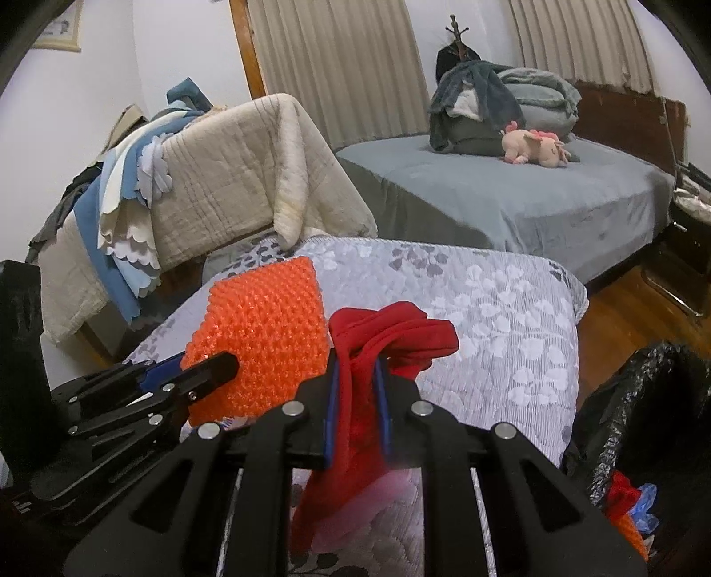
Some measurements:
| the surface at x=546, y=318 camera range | 234 mm |
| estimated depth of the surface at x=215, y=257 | 1854 mm |
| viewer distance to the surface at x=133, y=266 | 408 mm |
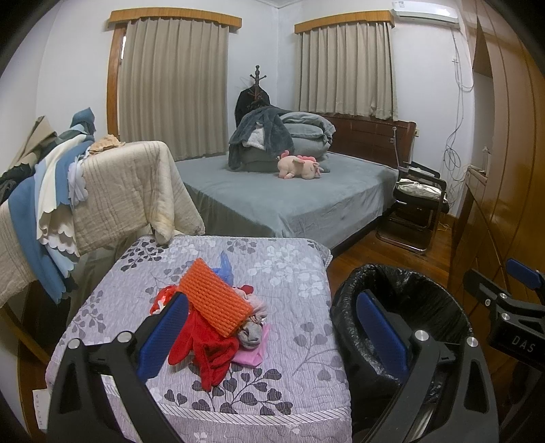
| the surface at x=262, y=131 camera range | 1441 mm |
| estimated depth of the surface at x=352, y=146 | 2367 mm |
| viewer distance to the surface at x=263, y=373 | 268 mm |
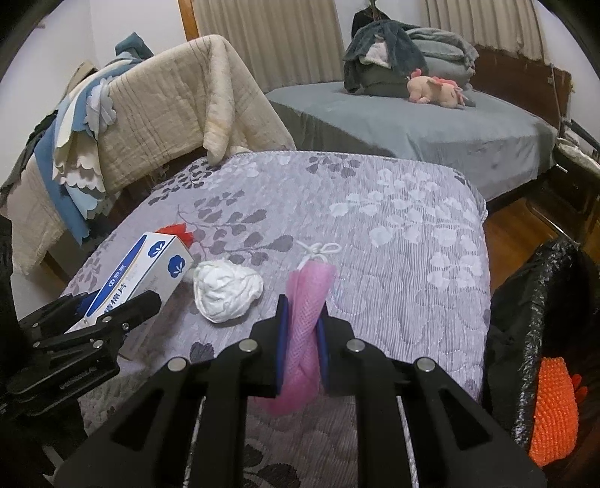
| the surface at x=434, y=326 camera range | 140 mm |
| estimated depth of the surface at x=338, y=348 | 79 mm |
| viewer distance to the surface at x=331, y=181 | 302 mm |
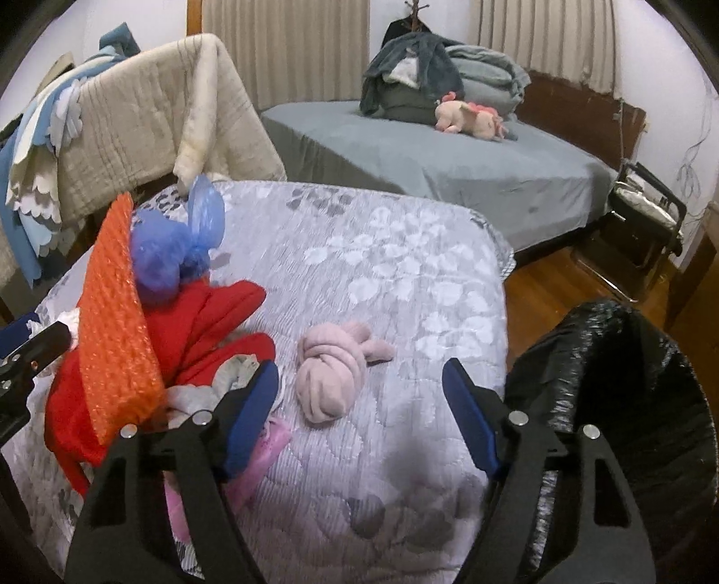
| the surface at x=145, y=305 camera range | 115 mm |
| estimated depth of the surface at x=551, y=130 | 1548 mm |
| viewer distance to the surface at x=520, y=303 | 906 mm |
